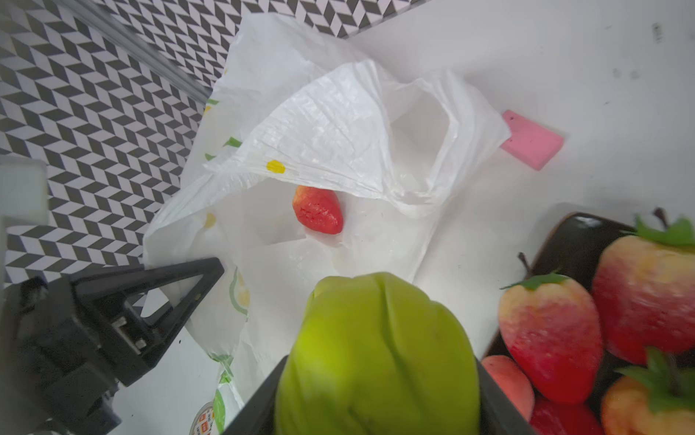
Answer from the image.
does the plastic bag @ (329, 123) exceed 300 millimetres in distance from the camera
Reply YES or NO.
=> NO.
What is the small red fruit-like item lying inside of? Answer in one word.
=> Bag
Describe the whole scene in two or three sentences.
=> A gripper holds a rounded yellow-green fruit-like object above a white surface, with an open white plastic bag that has a red item inside. A dark tray of red and yellowish strawberry-like fruit sits at the right, and a small pink block lies near the bag. Another black gripper reaches in from the left, and a black, white and grey geometric pattern covers the background.
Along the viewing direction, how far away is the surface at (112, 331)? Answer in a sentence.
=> The photo places the surface at (112, 331) at a depth of 165 millimetres.
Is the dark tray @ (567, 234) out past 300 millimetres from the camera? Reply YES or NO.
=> NO.
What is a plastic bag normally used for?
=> It is normally used for holding and carrying items such as groceries.
